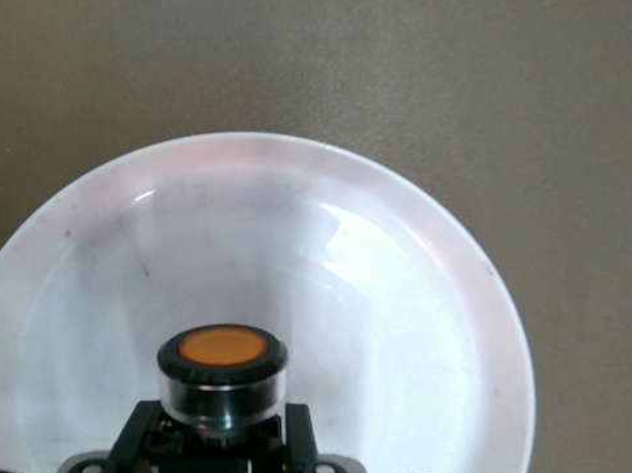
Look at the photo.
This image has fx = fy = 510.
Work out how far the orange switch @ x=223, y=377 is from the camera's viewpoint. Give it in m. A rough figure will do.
Roughly 0.12 metres.
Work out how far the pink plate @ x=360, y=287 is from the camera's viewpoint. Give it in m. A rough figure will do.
Roughly 0.16 metres.
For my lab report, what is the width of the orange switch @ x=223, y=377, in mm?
It's about 31 millimetres across.
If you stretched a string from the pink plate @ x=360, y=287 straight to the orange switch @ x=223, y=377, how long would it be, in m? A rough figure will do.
0.06 metres or so.
